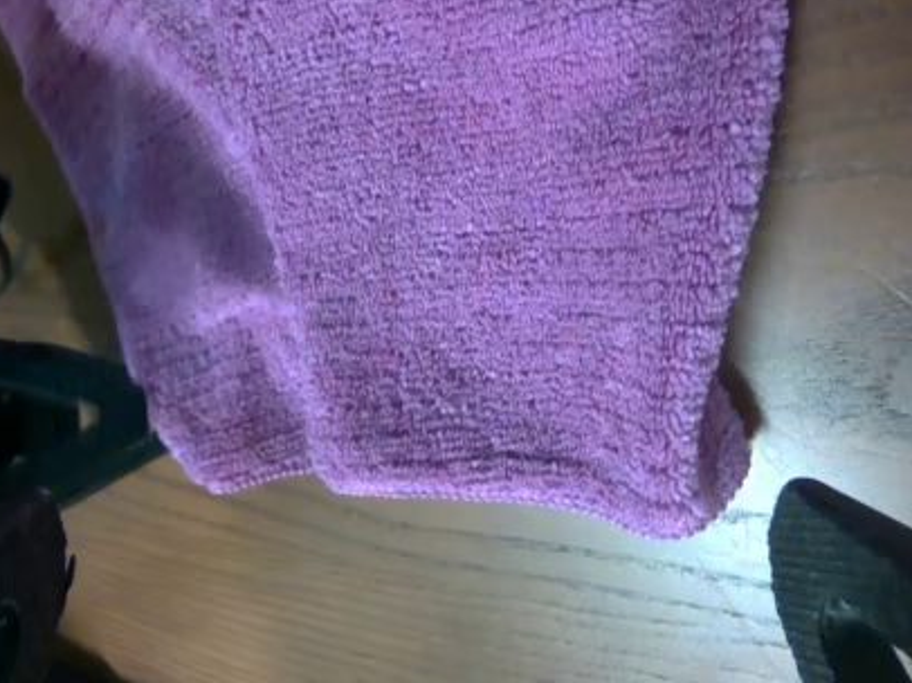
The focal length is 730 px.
Forward distance along the gripper's axis, fingertips to the purple cloth near <403, 86> in inches? Around 5 in
